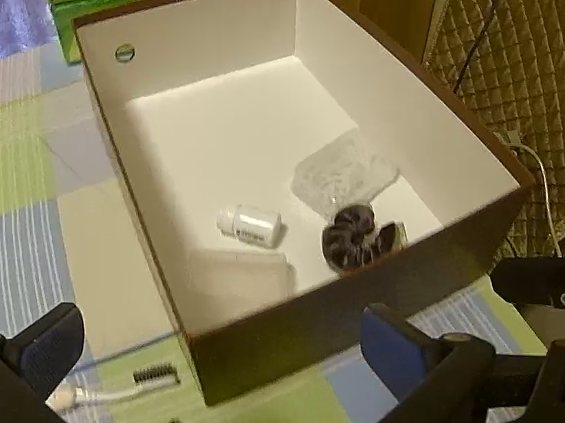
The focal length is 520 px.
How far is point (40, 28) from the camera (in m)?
1.432
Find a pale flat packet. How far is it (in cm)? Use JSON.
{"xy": [241, 281], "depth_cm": 39.4}
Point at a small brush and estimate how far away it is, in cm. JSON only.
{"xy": [155, 375], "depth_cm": 34.2}
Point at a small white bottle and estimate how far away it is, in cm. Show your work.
Position in the image: (251, 224)
Endpoints: (216, 220), (281, 233)
Size in the image = √((281 − 216)² + (233 − 220)²) = 66 px
Physical size ≈ 5.3 cm
Depth = focal length × physical size / size in the image = 520 × 5.3 / 66 = 41.8 cm
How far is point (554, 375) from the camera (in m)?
0.073
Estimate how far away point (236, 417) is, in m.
0.325
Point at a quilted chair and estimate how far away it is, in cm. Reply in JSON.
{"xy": [564, 23], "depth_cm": 60.4}
